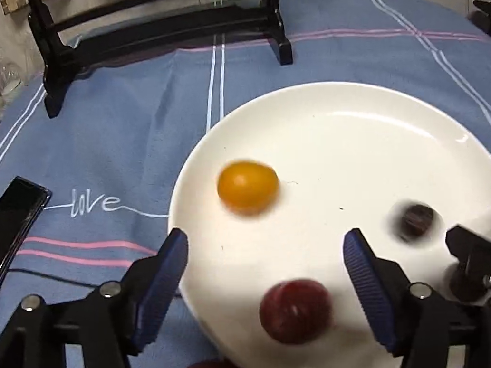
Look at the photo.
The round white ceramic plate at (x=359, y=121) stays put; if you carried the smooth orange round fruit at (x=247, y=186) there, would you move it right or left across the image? Right
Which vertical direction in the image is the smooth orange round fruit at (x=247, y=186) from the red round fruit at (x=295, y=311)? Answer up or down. Up
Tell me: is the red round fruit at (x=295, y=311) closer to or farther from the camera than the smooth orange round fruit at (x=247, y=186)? Closer
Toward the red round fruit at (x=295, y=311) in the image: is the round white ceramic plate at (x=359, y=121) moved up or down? Down
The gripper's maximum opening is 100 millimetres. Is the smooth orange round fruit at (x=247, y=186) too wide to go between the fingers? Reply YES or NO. NO
